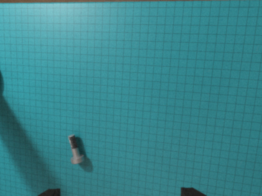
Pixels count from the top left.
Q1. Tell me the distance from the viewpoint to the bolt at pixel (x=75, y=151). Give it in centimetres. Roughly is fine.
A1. It's about 40 cm away.

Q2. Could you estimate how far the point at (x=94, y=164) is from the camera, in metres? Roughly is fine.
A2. Estimated at 0.42 m.

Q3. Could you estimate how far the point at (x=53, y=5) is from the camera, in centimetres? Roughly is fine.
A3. The camera is 38 cm from the point at (x=53, y=5).

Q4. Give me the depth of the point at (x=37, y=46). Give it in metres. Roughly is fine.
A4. Somewhere near 0.40 m.

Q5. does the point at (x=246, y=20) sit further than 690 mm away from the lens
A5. Nope.

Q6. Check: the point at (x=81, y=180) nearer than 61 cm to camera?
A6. Yep.

